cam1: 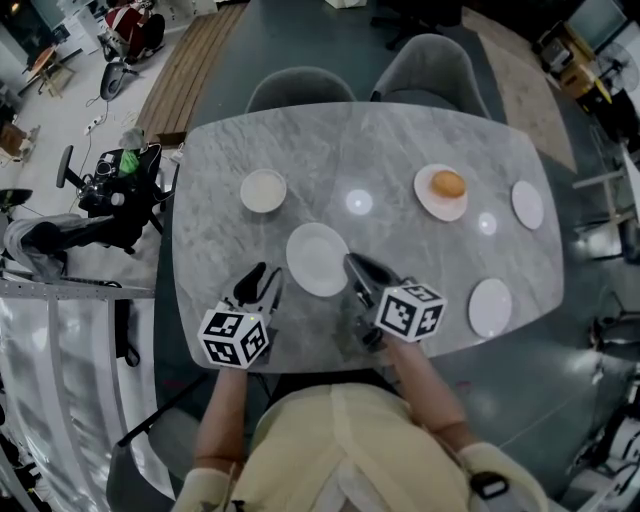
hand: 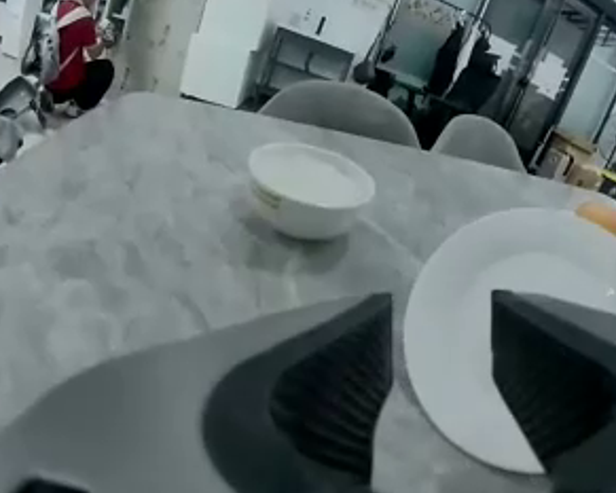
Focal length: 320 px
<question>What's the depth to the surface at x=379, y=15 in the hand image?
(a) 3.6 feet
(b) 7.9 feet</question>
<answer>(b) 7.9 feet</answer>
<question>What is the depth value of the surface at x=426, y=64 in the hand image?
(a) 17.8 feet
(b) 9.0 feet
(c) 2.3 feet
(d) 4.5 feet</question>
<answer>(b) 9.0 feet</answer>
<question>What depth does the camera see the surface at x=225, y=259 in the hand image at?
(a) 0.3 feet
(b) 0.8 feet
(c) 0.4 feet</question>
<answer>(b) 0.8 feet</answer>
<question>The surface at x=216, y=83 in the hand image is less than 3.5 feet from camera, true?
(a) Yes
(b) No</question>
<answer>(b) No</answer>
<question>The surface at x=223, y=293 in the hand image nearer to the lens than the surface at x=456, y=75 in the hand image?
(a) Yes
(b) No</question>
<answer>(a) Yes</answer>
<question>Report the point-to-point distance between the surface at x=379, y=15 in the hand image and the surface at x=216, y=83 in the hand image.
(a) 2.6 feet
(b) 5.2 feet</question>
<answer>(b) 5.2 feet</answer>
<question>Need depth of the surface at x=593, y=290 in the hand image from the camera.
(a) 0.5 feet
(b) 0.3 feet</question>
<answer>(a) 0.5 feet</answer>
